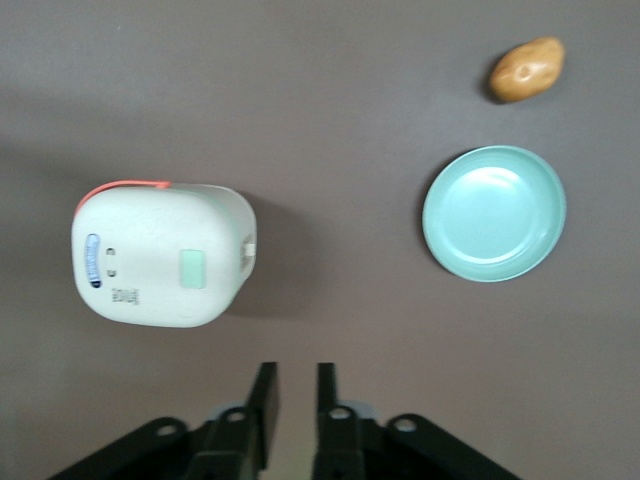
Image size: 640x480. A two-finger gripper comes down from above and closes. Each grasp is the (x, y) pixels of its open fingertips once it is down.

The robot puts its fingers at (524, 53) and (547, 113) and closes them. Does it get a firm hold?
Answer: No

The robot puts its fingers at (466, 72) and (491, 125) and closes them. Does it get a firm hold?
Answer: No

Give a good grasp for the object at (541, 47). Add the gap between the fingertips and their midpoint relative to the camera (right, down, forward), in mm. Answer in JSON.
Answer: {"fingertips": [[512, 42], [534, 103]], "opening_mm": 86, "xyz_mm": [267, -224, 511]}

